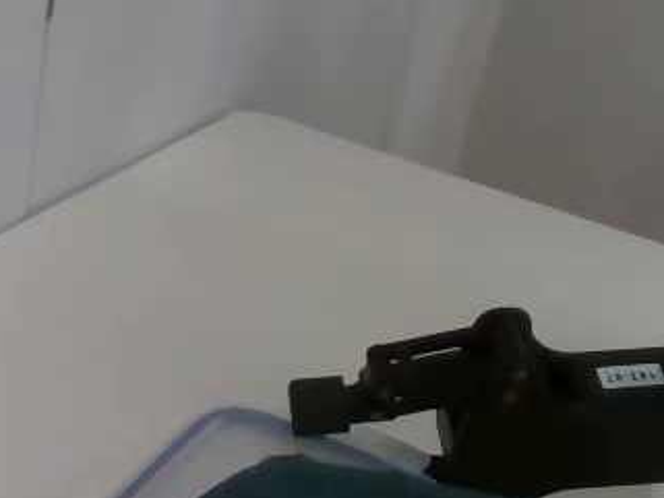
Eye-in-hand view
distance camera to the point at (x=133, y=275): 23.8 inches
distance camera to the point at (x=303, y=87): 37.5 inches
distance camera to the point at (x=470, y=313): 26.2 inches
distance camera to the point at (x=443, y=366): 17.2 inches
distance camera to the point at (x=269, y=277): 25.3 inches
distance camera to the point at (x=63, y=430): 18.9 inches
